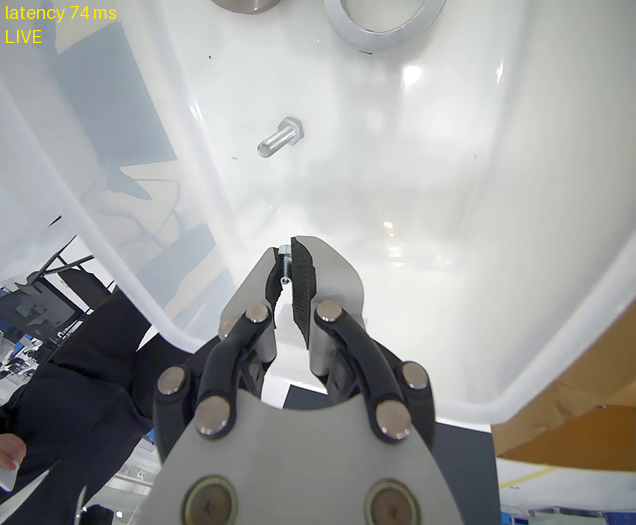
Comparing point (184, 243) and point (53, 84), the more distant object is point (184, 243).
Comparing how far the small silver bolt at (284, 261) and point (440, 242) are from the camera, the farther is point (440, 242).
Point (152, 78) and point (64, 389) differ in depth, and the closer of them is point (152, 78).
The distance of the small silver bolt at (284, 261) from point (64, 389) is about 784 millimetres.
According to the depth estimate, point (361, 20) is 99 millimetres from the camera.
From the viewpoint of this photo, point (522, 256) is 146 millimetres away.
